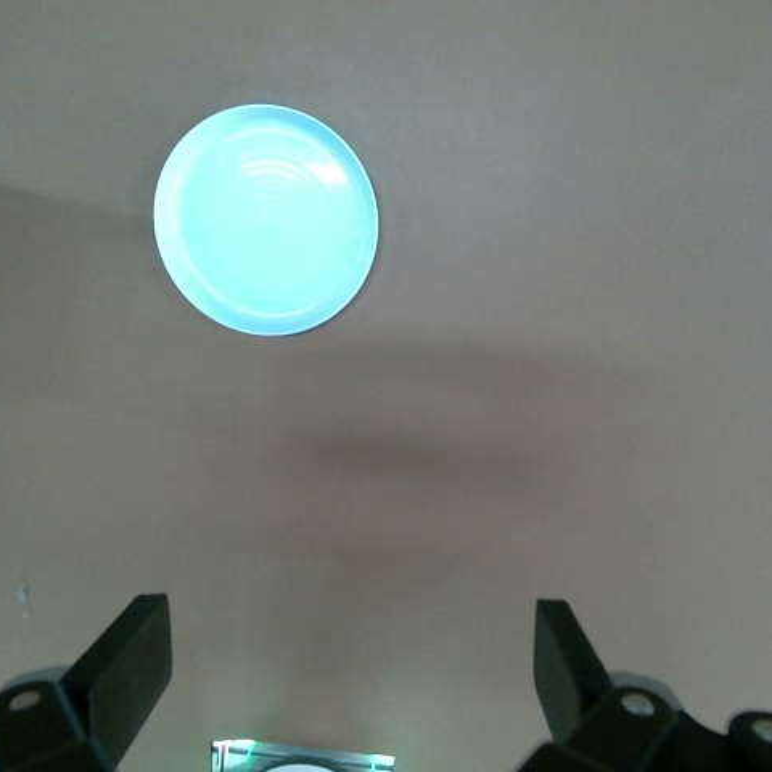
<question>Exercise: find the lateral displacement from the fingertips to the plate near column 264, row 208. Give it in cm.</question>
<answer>9.9 cm to the left</answer>
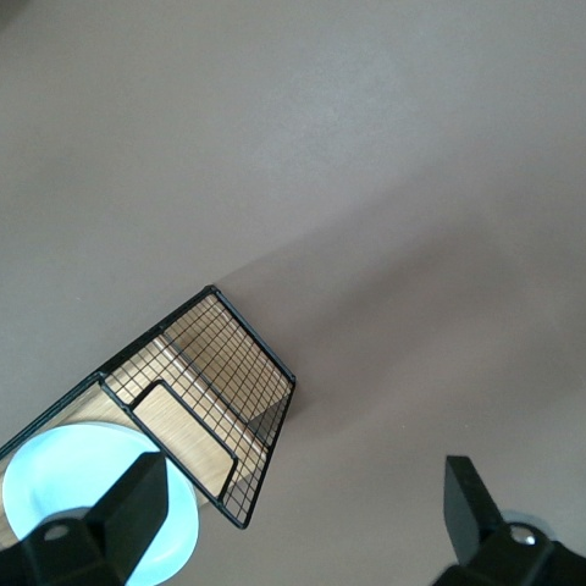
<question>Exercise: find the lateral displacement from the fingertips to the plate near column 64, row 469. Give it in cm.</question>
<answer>24.7 cm to the left</answer>
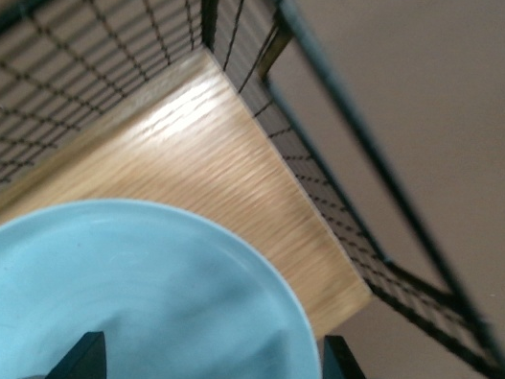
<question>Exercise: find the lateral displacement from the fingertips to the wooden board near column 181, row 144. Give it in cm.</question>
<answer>1.8 cm to the left</answer>
